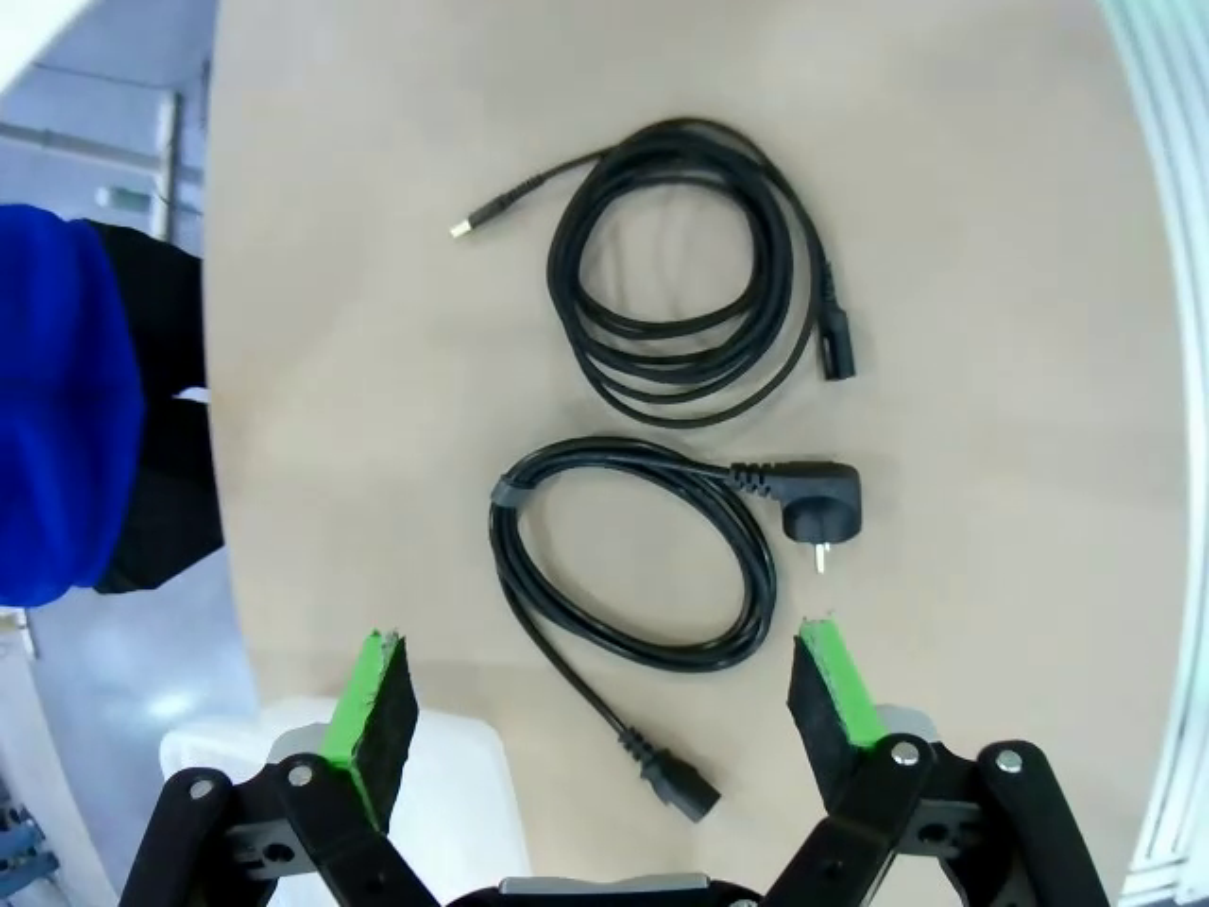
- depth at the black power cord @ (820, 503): 28.8 cm
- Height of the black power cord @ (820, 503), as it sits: 3.1 cm
